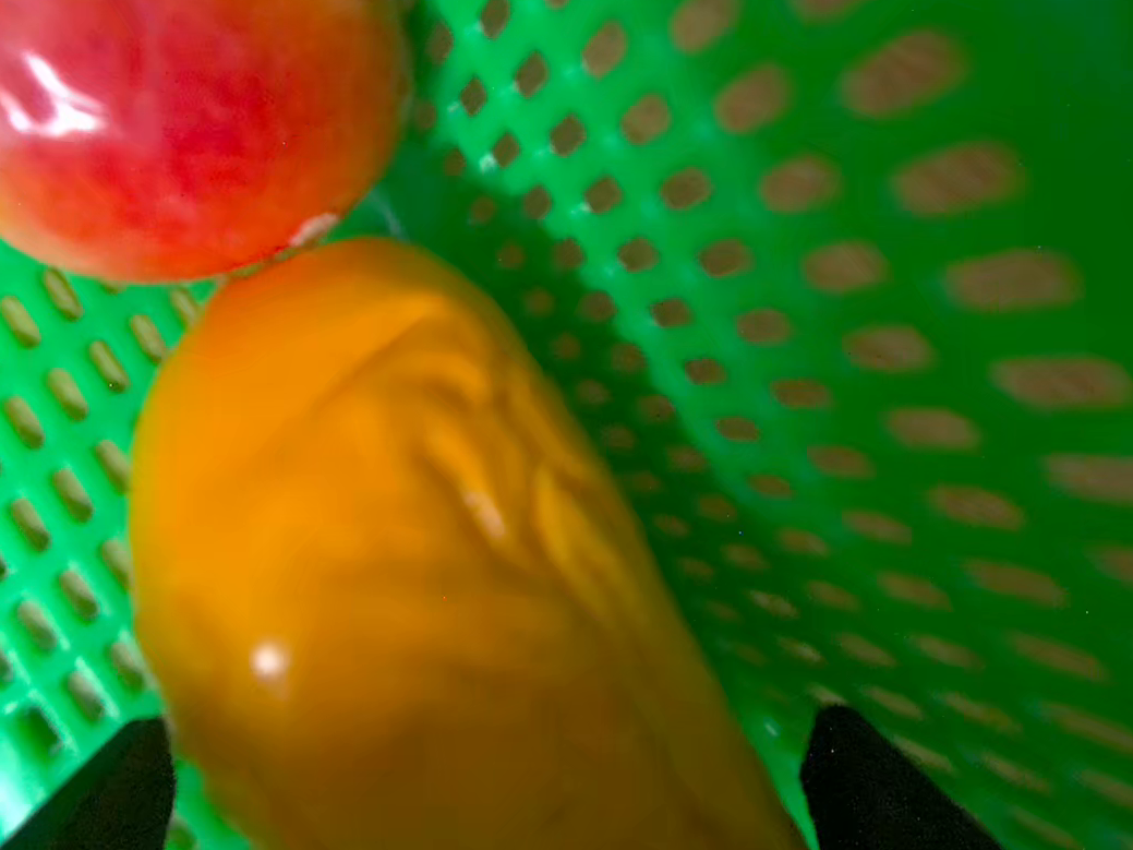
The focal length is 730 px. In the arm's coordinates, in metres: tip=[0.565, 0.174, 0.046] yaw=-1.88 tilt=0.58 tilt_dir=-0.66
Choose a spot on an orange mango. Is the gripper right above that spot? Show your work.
Orange mango: at (432, 548)
Where the gripper would land: (476, 754)
Gap right in the image ~ -0.009 m
Gap up in the image ~ 0.027 m
Image right, in the arm's axes = (cos(yaw), sin(yaw)) = (cos(-1.88), sin(-1.88)) = (-0.304, -0.953)
Image up, in the arm's axes = (-sin(yaw), cos(yaw)) = (0.953, -0.304)
Move = gap right * image right + gap up * image up = -0.009 * (-0.304, -0.953) + 0.027 * (0.953, -0.304) = (0.028, 0.000) m
New position = tip + move = (0.565, 0.174) + (0.028, 0.000) = (0.593, 0.174) m
Length of the move = sqrt(0.028**2 + 0.000**2) = 0.028 m
Lined up (within 0.02 m)? 0.028 >= 0.02, so no
